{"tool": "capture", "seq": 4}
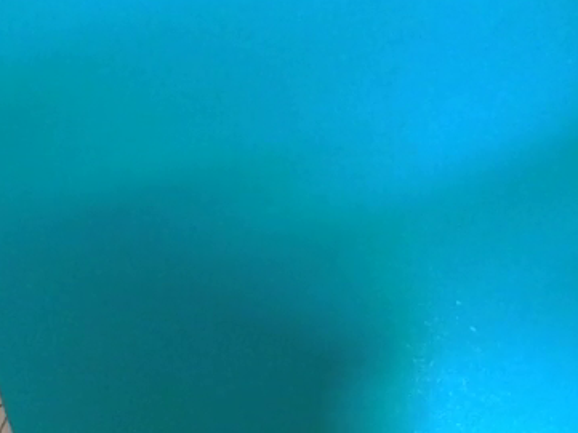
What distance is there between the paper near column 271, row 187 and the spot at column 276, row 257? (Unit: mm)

10 mm

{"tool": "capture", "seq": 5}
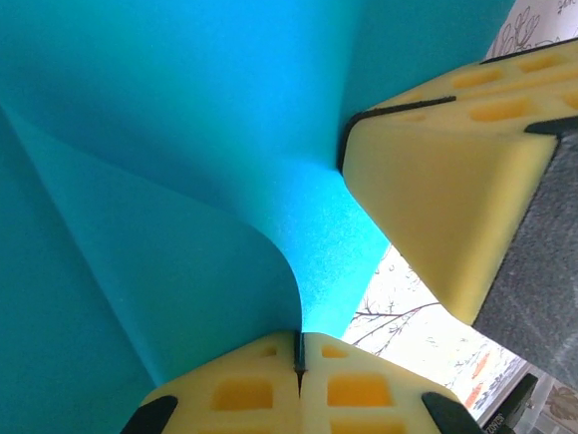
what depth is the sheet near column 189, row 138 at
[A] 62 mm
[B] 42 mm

A

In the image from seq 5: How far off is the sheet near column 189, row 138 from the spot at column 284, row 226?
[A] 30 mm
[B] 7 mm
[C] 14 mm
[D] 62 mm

A

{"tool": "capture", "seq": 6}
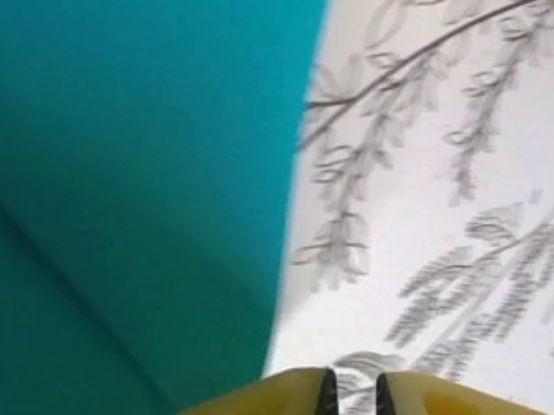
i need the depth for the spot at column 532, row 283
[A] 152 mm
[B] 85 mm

A

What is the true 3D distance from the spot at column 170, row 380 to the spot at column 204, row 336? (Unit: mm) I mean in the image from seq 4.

8 mm

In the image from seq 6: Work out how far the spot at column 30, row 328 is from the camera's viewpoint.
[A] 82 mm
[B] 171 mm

A

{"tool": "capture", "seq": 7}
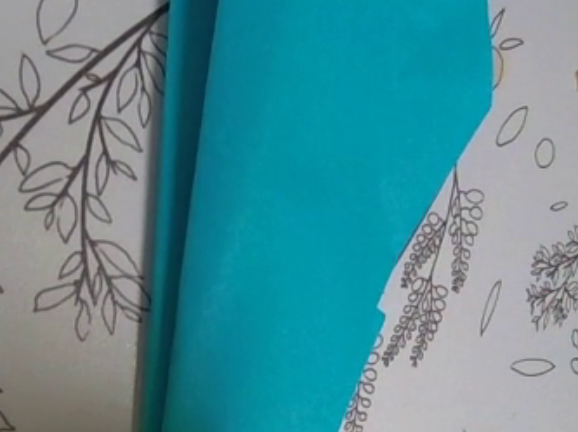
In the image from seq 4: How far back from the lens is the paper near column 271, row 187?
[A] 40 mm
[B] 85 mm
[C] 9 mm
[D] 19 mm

B

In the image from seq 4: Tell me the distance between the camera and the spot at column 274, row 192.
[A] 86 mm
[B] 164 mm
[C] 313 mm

A

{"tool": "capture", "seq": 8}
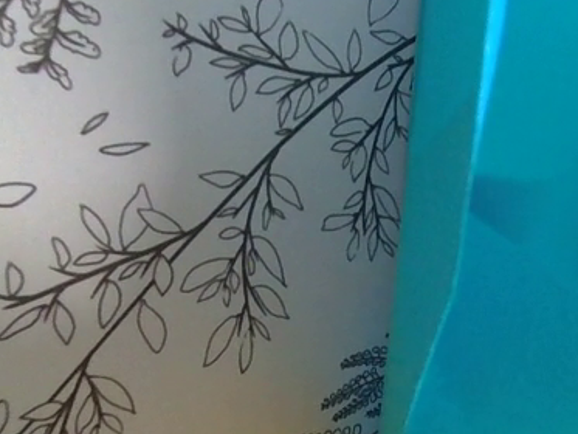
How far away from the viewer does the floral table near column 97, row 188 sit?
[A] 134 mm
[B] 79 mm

B

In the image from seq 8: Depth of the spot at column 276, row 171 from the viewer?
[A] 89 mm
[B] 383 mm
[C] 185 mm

A

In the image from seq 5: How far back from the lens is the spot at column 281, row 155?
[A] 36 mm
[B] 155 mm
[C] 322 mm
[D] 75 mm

D

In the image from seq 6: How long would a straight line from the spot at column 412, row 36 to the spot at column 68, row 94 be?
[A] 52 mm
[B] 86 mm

A

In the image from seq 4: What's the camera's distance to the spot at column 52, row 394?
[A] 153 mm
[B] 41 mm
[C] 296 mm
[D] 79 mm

D

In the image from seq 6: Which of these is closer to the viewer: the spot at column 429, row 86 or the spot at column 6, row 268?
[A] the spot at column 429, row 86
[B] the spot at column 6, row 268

B

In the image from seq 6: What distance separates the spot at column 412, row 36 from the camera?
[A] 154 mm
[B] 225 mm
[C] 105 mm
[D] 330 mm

C

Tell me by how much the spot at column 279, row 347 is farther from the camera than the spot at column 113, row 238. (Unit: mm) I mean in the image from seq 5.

21 mm

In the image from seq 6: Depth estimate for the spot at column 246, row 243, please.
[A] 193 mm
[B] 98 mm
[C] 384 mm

B

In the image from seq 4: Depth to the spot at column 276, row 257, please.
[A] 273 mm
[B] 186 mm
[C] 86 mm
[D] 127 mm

C

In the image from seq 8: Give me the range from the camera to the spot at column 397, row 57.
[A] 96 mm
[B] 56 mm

A

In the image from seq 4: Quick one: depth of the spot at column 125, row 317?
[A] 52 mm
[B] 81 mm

B

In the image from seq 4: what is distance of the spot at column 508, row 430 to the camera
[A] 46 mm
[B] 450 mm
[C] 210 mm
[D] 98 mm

D

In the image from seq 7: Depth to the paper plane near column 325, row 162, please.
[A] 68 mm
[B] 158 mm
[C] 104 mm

C

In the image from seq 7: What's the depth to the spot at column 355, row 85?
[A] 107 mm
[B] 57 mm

A

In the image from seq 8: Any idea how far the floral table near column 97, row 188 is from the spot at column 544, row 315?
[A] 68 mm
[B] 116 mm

A

